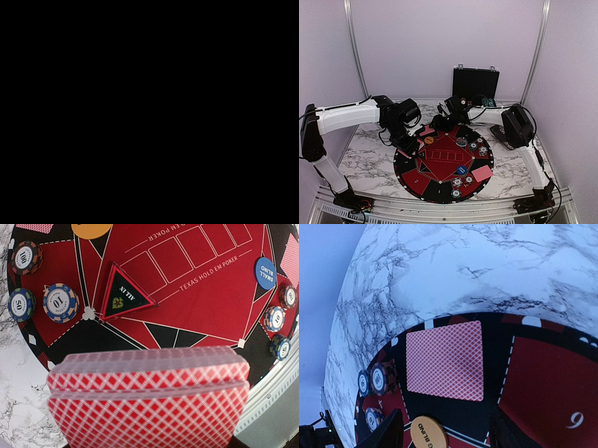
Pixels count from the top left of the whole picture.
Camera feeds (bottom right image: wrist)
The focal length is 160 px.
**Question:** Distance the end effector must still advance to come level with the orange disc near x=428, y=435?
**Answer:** 1.9cm

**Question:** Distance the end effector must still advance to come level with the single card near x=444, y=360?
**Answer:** 5.6cm

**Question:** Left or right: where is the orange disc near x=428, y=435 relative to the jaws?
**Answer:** left

